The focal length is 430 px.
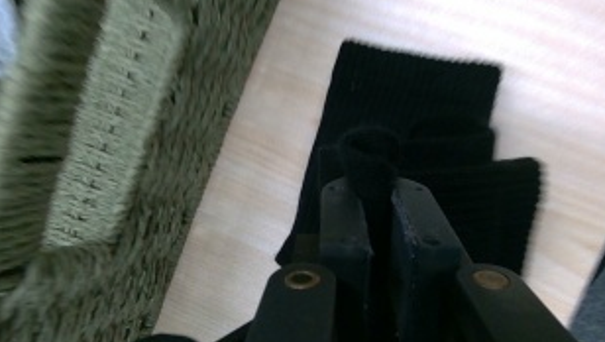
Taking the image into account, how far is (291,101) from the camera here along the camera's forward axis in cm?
21.0

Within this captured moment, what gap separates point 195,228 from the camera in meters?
0.222

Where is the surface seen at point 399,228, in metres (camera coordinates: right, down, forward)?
(0.020, 0.012, 0.086)

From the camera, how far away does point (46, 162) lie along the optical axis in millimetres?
113

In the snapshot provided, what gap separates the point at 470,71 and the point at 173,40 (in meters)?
0.124

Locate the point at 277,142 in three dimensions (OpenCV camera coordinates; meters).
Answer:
(-0.012, -0.014, 0.212)

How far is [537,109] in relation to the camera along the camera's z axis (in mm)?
186

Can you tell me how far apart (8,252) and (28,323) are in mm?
32

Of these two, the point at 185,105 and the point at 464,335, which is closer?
the point at 464,335

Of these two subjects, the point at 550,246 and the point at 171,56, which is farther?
the point at 550,246

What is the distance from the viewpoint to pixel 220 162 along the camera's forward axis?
21.8 cm

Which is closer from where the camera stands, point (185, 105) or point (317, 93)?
point (185, 105)

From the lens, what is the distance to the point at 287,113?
21.1cm

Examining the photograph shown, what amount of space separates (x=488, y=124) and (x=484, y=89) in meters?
0.016

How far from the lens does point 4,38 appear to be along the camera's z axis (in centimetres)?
23.0

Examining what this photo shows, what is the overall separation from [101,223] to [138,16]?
6.7 centimetres

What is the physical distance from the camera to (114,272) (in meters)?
0.167

